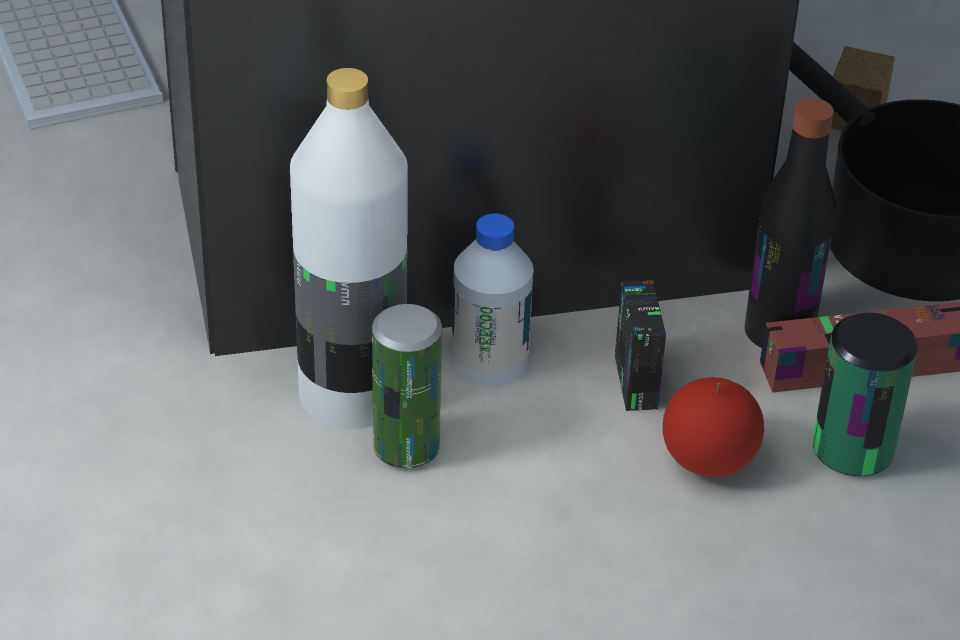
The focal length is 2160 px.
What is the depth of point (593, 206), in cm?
177.9
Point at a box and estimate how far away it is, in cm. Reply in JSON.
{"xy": [640, 345], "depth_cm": 171.4}
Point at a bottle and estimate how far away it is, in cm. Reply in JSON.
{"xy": [492, 306], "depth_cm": 172.2}
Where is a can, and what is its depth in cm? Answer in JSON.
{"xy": [864, 393], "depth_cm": 165.0}
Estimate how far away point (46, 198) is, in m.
1.950
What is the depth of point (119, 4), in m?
2.166
